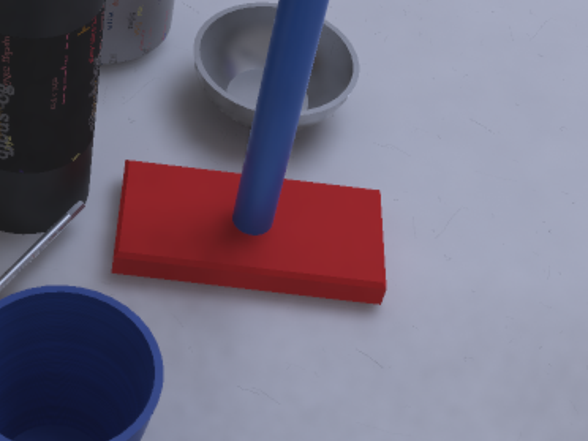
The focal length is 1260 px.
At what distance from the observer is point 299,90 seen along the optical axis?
49.3 centimetres

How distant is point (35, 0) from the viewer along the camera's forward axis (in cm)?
45.3

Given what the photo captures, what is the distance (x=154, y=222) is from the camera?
550 mm

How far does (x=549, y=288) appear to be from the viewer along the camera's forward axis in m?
0.586

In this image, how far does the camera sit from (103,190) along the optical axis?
1.892 ft

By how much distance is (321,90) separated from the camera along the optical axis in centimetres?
63.4

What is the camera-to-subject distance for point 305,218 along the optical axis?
56.7 cm

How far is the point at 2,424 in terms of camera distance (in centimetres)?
46.8

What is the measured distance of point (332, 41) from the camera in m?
0.633
